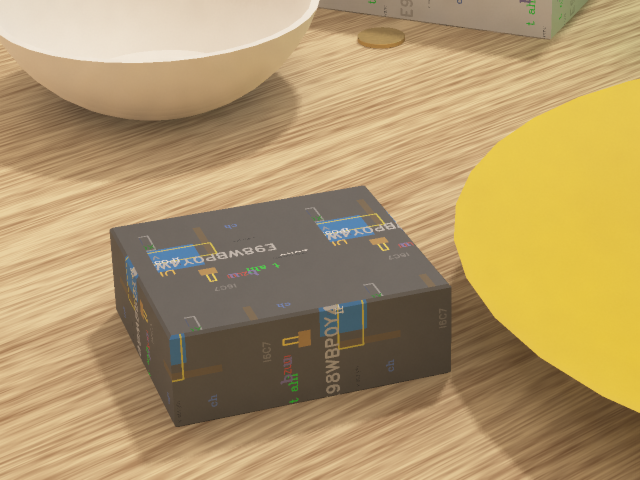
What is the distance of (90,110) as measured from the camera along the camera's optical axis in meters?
0.68

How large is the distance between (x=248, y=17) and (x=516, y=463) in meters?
0.30

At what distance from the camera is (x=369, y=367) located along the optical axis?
1.681 ft

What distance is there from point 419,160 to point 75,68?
12.3 centimetres

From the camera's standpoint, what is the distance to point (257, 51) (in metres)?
0.66

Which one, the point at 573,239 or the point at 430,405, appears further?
the point at 573,239

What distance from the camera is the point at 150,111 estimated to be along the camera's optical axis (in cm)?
66.6

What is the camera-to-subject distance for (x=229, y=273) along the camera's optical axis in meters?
0.52

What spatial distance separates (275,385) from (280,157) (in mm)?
164

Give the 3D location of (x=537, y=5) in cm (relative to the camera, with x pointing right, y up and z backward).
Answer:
(8.6, 9.3, -74.3)

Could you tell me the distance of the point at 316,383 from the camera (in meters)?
0.51

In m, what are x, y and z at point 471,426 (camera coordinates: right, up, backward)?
(0.040, -0.049, -0.498)

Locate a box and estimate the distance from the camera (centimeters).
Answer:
[279, 304], 50.2 centimeters

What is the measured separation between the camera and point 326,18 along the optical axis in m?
0.78

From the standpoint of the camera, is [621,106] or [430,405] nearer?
[430,405]

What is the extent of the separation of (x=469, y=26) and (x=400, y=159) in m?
0.13

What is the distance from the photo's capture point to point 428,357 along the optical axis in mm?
518

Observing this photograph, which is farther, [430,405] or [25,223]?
[25,223]
